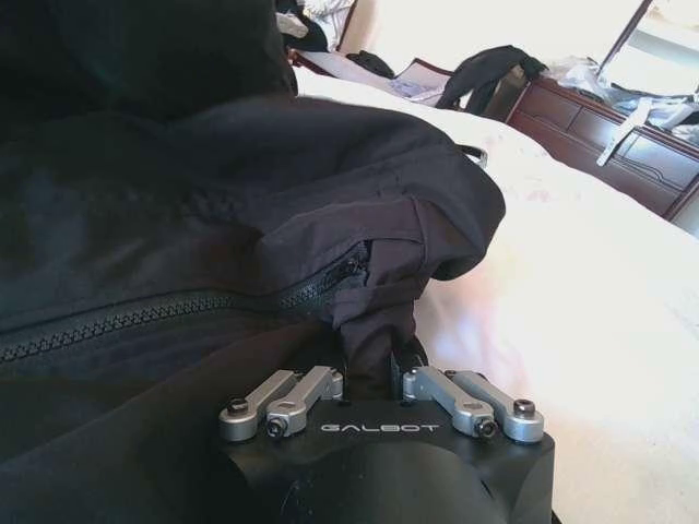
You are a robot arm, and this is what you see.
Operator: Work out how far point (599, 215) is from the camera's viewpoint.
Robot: About 2.8ft
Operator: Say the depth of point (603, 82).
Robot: About 8.4ft
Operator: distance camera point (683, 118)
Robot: About 7.7ft
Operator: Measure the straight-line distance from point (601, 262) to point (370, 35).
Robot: About 13.8ft
